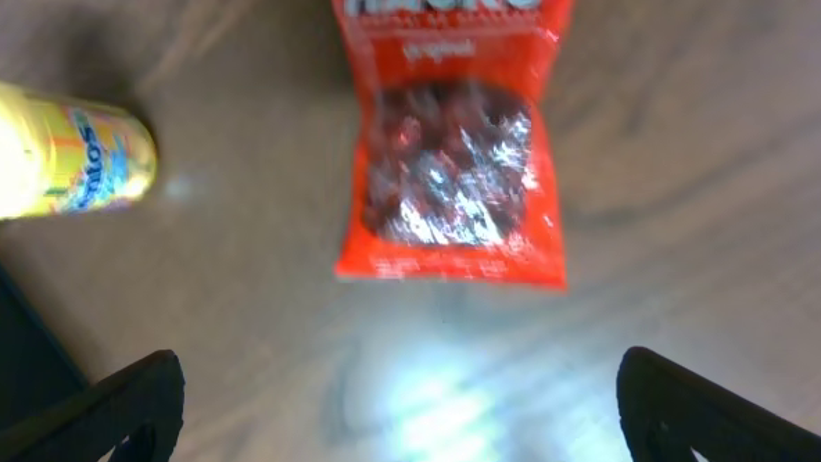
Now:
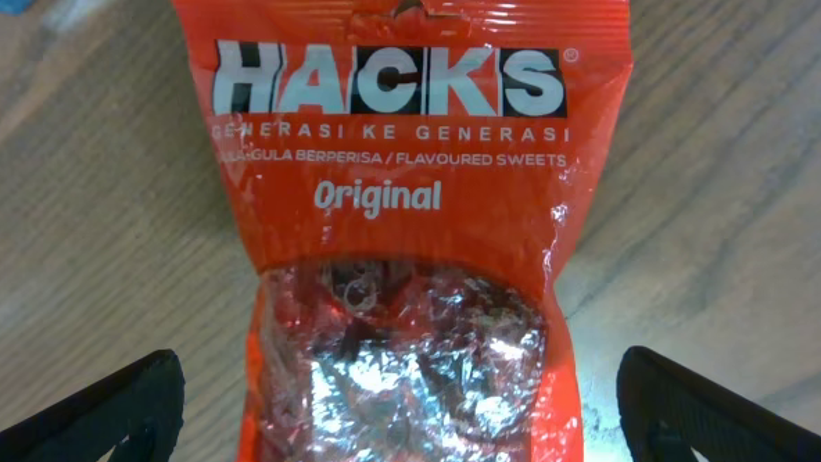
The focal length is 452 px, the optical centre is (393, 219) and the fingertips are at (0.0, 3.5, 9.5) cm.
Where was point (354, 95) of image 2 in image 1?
[423, 1]
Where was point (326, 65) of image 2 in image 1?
out of view
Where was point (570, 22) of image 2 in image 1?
out of view
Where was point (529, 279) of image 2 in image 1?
[524, 89]
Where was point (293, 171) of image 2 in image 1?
[392, 41]
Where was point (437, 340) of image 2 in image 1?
[469, 129]
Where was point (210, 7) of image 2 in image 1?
out of view
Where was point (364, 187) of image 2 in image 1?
[431, 47]
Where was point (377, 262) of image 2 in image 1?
[439, 86]
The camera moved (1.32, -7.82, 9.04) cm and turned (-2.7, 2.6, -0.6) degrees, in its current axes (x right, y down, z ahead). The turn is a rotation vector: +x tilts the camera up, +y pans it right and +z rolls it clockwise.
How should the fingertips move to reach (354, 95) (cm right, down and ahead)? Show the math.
In image 1: (423, 1)
Lens distortion: small
With the camera's turn undone = (423, 1) rotated by (2.7, -2.6, 0.6) degrees = (405, -25)
Parallax in y = -25 - 95 = -120 px
Pixels from centre = -25 - 219 = -244 px
Depth = (focal length · move down - pixels from centre · move ahead) / parallax = (452 · (-7.82) - (-244) · 9.04) / (-120) = (-3534.64 - (-2205.76)) / (-120) = -1328.88 / (-120) = 11.1 cm
Right of the camera = (x - centre x) · depth / focal length = (354 - 393) · 11.1 / 452 = -1.0 cm
Down from the camera = (y - centre y) · depth / focal length = (95 - 219) · 11.1 / 452 = -3.0 cm
Offset = (right, down, depth) - fingertips = (-1.0, -3.0, 11.1) - (0.0, 3.5, 9.5) = (-1.0, -6.5, 1.6) cm
Between the fingers? no
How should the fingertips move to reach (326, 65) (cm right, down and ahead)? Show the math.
In image 1: out of view, so can't triangulate
Estimated depth ≈ 10.5 cm
Right of the camera = (x - centre x) · depth / focal length = (326 - 393) · 10.5 / 452 = -1.6 cm
Down from the camera = (y - centre y) · depth / focal length = (65 - 219) · 10.5 / 452 = -3.6 cm
Offset = (right, down, depth) - fingertips = (-1.6, -3.6, 10.5) - (0.0, 3.5, 9.5) = (-1.6, -7.1, 1.0) cm
Between the fingers? no
